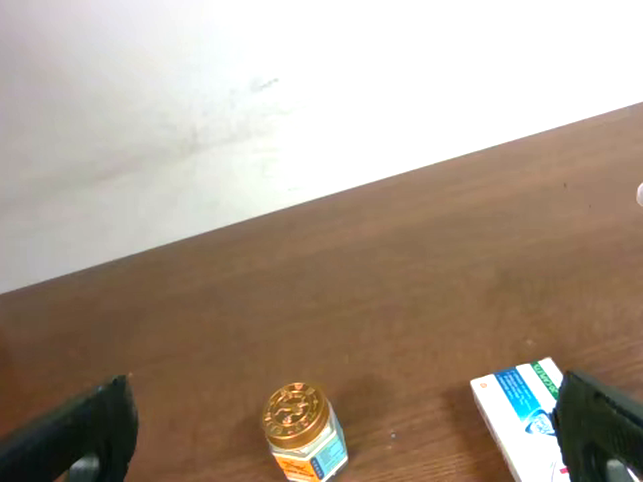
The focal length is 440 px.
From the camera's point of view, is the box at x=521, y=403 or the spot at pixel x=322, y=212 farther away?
The spot at pixel x=322, y=212.
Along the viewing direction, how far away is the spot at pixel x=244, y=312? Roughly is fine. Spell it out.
Four hundred forty millimetres.
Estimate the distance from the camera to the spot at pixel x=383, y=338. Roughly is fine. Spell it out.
Three hundred forty-nine millimetres.
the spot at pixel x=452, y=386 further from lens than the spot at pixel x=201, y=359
No.
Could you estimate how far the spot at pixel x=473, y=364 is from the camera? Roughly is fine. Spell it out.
Two hundred ninety-eight millimetres.
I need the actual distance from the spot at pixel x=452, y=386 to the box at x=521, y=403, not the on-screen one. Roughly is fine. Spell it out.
Sixty-two millimetres.
